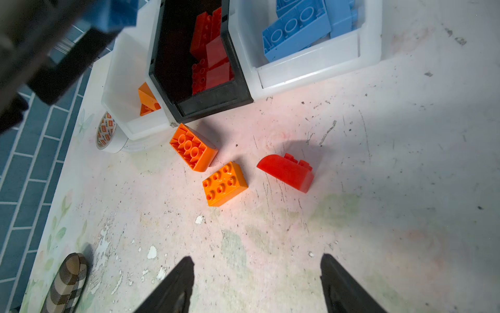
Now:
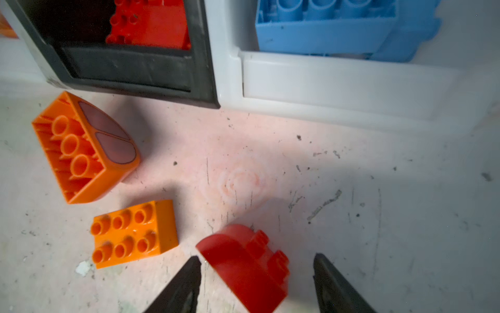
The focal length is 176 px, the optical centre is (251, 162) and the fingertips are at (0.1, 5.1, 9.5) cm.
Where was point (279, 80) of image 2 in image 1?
[277, 73]
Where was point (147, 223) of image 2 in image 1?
[230, 173]
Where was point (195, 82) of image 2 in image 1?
[239, 92]
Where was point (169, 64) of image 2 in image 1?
[225, 89]
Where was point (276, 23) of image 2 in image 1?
[273, 48]
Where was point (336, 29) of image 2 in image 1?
[301, 36]
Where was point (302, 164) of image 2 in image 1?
[308, 116]
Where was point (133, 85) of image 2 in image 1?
[210, 108]
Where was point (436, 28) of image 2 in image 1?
[357, 12]
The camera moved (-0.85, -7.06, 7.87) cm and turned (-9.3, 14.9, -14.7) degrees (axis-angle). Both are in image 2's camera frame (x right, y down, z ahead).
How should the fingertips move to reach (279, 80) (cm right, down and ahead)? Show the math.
In image 1: (277, 73)
Lens distortion: small, but non-square pixels can throw off triangulation
Depth by eye ≈ 9.0 cm
Right of the camera ≈ 1.4 cm
Down from the camera ≈ -3.9 cm
Offset = (right, down, depth) − fingertips = (1.4, -3.9, 9.0) − (0.1, 5.1, 9.5) = (1.3, -9.0, -0.5) cm
Would closing now pinch that exact spot? no
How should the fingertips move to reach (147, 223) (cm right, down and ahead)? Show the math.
In image 1: (230, 173)
Lens distortion: small
With the camera's turn undone = (230, 173) rotated by (9.3, -14.9, 14.7) degrees = (183, 132)
Shift in y = 132 − 223 = -91 px
Pixels from centre = 132 − 162 = -30 px
Depth = (focal length × move down − pixels from centre × move ahead) ÷ shift = (176 × (-7.06) − (-30) × 7.87) ÷ (-91) = (-1242.56 − (-236.1)) ÷ (-91) = -1006.46 ÷ (-91) = 11.1 cm
Right of the camera ≈ -6.6 cm
Down from the camera ≈ 3.6 cm
Offset = (right, down, depth) − fingertips = (-6.6, 3.6, 11.1) − (0.1, 5.1, 9.5) = (-6.7, -1.5, 1.6) cm
Would closing now pinch that exact spot? no
